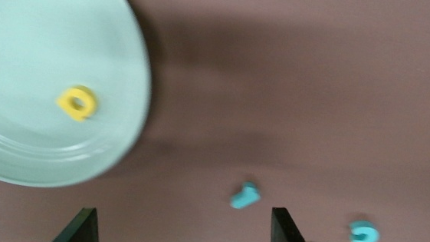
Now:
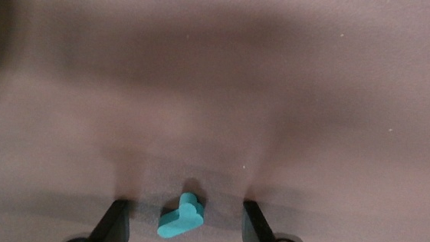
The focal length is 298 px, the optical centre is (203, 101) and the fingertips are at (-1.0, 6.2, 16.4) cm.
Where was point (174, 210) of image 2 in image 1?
[239, 191]
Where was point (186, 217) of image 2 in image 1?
[248, 195]
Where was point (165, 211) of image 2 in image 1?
[233, 193]
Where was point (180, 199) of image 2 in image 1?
[242, 185]
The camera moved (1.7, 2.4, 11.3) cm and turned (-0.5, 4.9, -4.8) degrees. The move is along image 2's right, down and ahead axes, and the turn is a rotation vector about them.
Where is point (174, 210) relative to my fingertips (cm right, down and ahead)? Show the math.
Same point in image 1: (239, 191)
Lens distortion: small
Without the rotation = (239, 191) rotated by (0.5, -4.9, 4.8) degrees = (206, 189)
Parallax in x = 206 - 174 = 32 px
Pixels from centre = 206 - 203 = 3 px
Depth = (focal length * move right - pixels from centre * move ahead) / parallax = (298 * 1.7 - 3 * 11.3) / 32 = (506.6 - 33.9) / 32 = 472.7 / 32 = 14.8 cm
Right of the camera = (x - centre x) * depth / focal length = (174 - 203) * 14.8 / 298 = -1.4 cm
Down from the camera = (y - centre y) * depth / focal length = (210 - 101) * 14.8 / 298 = 5.4 cm
From the fingertips = (right, down, depth) - fingertips = (-1.4, 5.4, 14.8) - (-1.0, 6.2, 16.4) = (-0.4, -0.8, -1.6) cm
Between the fingers? yes
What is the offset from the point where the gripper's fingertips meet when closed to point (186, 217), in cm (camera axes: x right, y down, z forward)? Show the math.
Same point in image 1: (248, 195)
Lens distortion: small
Without the rotation = (248, 195) rotated by (0.5, -4.9, 4.8) degrees = (214, 194)
Parallax in x = 214 - 186 = 28 px
Pixels from centre = 214 - 203 = 11 px
Depth = (focal length * move right - pixels from centre * move ahead) / parallax = (298 * 1.7 - 11 * 11.3) / 28 = (506.6 - 124.3) / 28 = 382.3 / 28 = 13.7 cm
Right of the camera = (x - centre x) * depth / focal length = (186 - 203) * 13.7 / 298 = -0.8 cm
Down from the camera = (y - centre y) * depth / focal length = (217 - 101) * 13.7 / 298 = 5.3 cm
From the fingertips = (right, down, depth) - fingertips = (-0.8, 5.3, 13.7) - (-1.0, 6.2, 16.4) = (0.2, -0.9, -2.7) cm
Between the fingers? maybe
